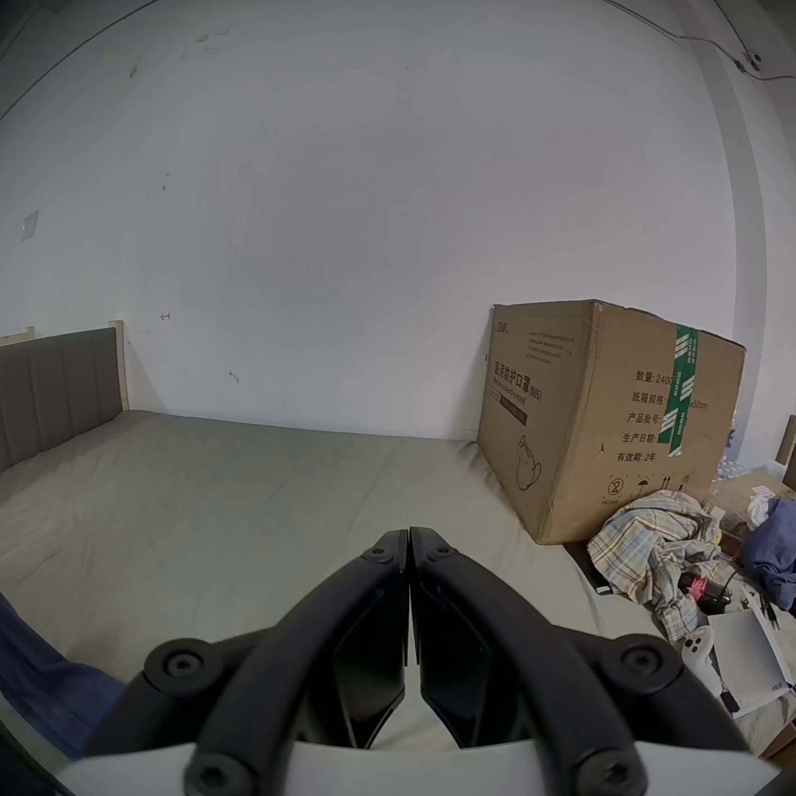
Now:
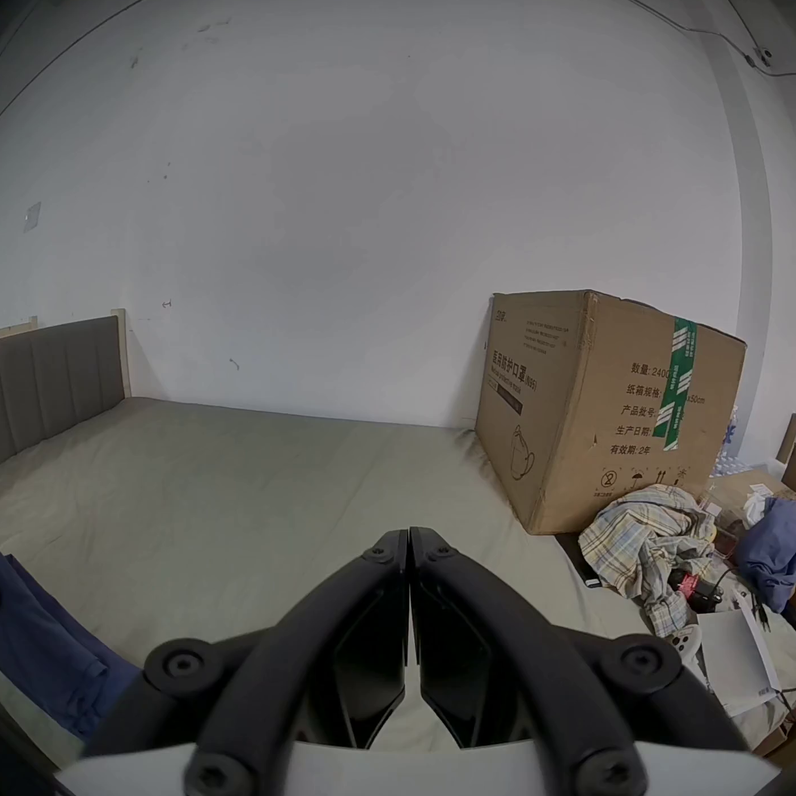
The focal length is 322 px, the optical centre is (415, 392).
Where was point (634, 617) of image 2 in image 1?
[646, 622]
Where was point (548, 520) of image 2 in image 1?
[557, 530]
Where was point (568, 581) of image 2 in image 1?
[579, 589]
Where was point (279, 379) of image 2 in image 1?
[279, 392]
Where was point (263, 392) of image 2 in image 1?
[264, 406]
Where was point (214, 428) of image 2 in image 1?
[214, 442]
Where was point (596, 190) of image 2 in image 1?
[593, 200]
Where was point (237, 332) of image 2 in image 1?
[237, 345]
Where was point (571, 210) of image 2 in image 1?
[569, 220]
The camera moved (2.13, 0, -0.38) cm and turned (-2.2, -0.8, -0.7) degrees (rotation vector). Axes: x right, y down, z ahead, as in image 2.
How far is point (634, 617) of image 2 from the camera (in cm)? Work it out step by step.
Match in image 1: (646, 622)
Lens distortion: too large to triangulate
Estimated depth ≈ 36.5 cm
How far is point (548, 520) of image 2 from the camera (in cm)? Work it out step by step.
Match in image 1: (557, 530)
Lens distortion: too large to triangulate
Estimated depth ≈ 59.6 cm
